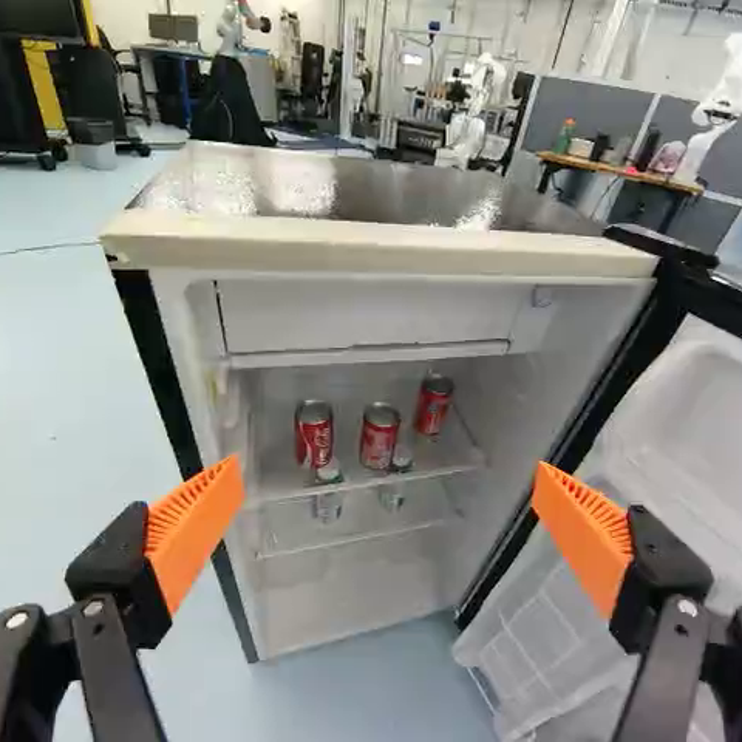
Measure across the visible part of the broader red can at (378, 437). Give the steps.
Actual span ≈ 10.9 cm
Edge pixels: (373, 469), (384, 403)
Span in the image = sqrt((384 - 373)^2 + (469 - 403)^2) = 67 px
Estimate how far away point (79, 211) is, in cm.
236.0
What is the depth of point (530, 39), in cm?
568.7
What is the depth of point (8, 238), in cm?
190.8
